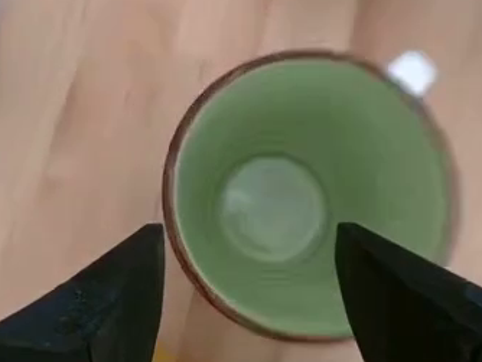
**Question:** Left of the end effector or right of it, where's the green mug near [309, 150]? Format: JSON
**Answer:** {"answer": "right"}

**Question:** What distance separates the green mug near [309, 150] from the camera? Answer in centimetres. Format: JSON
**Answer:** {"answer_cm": 21.9}

